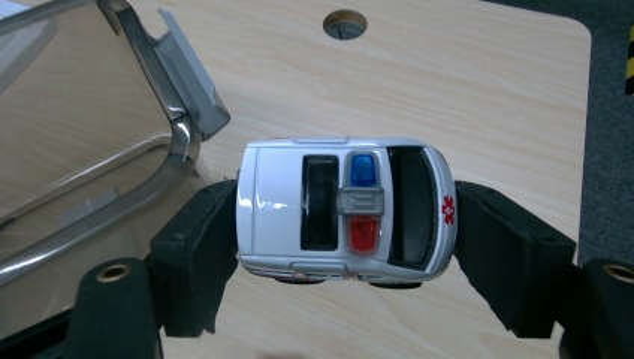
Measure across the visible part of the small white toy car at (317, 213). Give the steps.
Physical size ≈ 5.3 cm
Edge pixels: (237, 213), (455, 213)
Apparent size = 455 - 237 = 218 px
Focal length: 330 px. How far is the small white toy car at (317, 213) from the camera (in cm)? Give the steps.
Distance from the camera = focal length × physical size / apparent size = 330 × 5.3 / 218 = 8.0 cm
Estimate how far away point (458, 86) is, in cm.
32.0
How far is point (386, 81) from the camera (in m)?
0.33
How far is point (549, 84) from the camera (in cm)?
31.6
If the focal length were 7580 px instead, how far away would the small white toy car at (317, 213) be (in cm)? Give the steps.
Distance from the camera = focal length × physical size / apparent size = 7580 × 5.3 / 218 = 184.3 cm
